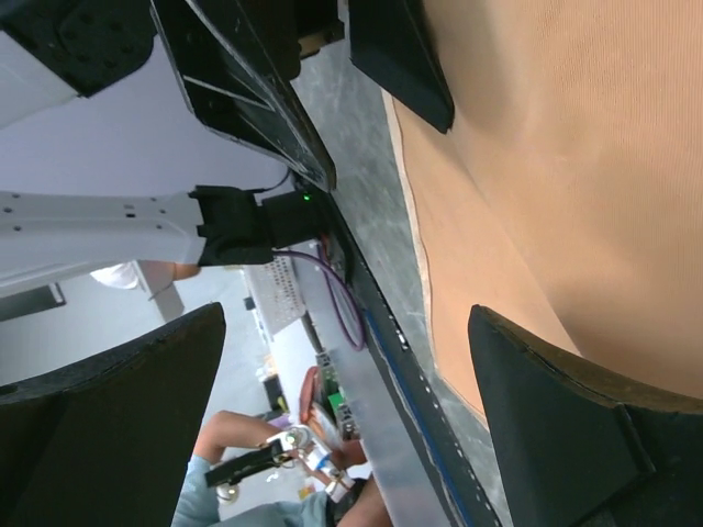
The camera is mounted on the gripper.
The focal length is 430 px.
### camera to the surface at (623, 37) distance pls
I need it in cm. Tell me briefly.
From where the picture was taken, the surface at (623, 37) is about 11.0 centimeters away.

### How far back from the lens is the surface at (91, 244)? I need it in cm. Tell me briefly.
The range from the camera to the surface at (91, 244) is 38.8 centimeters.

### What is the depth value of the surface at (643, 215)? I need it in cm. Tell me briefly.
The distance from the camera to the surface at (643, 215) is 11.9 centimeters.

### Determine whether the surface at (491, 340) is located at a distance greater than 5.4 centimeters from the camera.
Yep.

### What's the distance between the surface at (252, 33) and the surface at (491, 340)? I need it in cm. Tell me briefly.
Going straight from the surface at (252, 33) to the surface at (491, 340) covers 13.1 centimeters.

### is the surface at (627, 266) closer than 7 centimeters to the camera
Nope.

